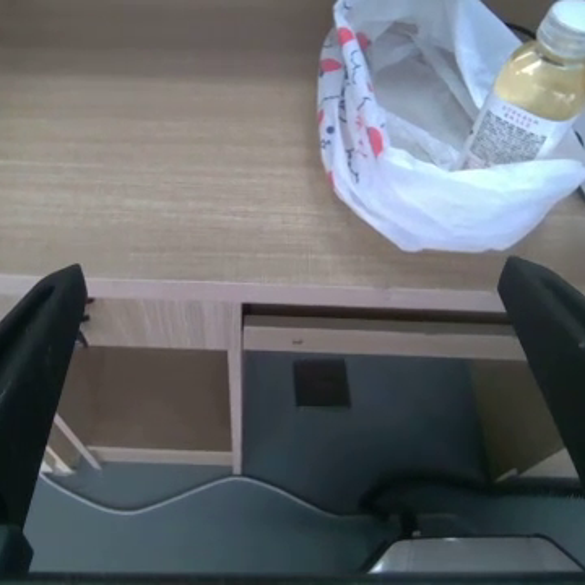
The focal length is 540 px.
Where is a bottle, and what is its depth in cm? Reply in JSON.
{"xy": [545, 82], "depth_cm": 33.6}
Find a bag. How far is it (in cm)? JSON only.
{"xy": [415, 54], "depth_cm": 55.3}
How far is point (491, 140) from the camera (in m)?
0.379
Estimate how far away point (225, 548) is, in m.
0.937
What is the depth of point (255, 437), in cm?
103.8
